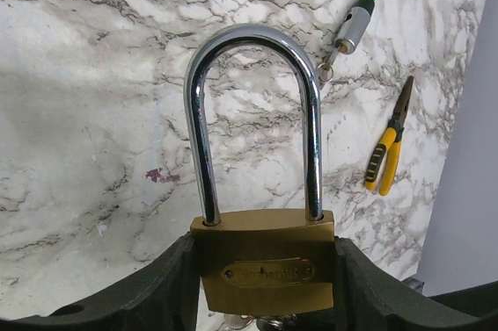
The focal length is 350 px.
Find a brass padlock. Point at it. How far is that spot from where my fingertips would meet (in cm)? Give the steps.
Where the fingertips would meet: at (268, 245), depth ≈ 14.9 cm
Brass padlock: at (265, 259), depth ≈ 13.6 cm
Ahead = object depth - fingertip depth = 13.6 - 14.9 = -1.3 cm
Right of the fingertips ≈ -0.1 cm
Down from the fingertips ≈ 0.4 cm
Total distance = √(ahead² + right² + down²) = √((-1.3)² + (-0.1)² + 0.4²) = 1.4 cm
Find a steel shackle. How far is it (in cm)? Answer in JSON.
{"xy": [231, 37], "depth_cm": 10.5}
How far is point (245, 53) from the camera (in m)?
0.259
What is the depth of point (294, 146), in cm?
32.7
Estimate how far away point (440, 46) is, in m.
0.511
